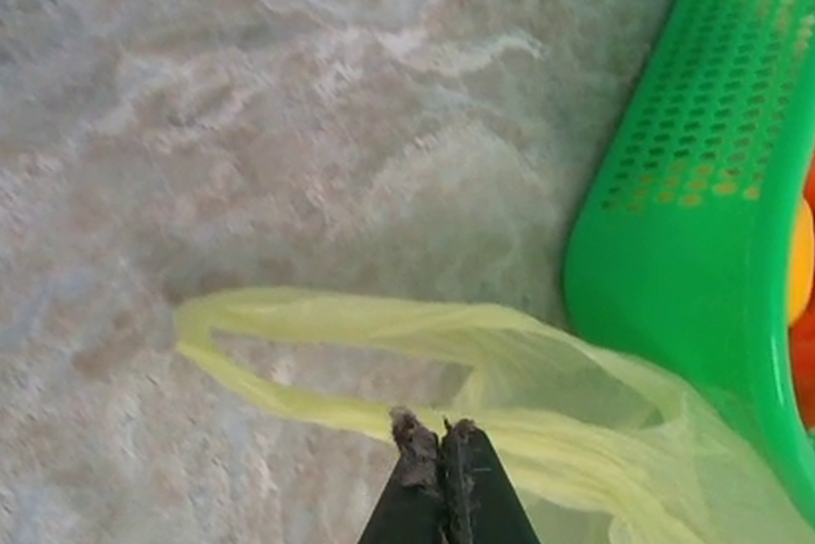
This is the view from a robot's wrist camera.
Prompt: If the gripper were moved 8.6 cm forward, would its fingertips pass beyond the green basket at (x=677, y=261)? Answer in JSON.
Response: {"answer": false}

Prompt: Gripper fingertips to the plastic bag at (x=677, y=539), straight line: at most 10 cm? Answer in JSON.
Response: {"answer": false}

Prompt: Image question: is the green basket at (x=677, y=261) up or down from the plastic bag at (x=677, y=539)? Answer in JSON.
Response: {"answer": "up"}

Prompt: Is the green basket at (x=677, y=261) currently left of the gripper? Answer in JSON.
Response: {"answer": false}

